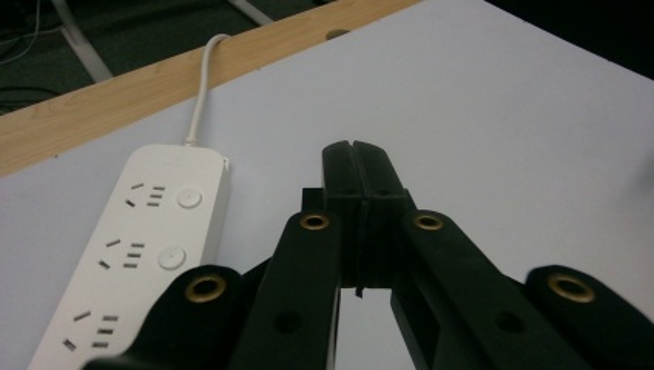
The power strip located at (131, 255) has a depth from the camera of 193 millimetres.
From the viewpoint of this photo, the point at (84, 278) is 183 millimetres away.
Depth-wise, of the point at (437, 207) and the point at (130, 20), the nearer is the point at (437, 207).
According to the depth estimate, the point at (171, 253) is 195 millimetres from the camera.
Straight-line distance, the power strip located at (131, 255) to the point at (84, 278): 25 millimetres.
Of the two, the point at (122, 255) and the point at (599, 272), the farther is the point at (599, 272).
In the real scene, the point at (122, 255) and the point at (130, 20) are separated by 1695 millimetres, point to point.
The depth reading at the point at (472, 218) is 277 millimetres.
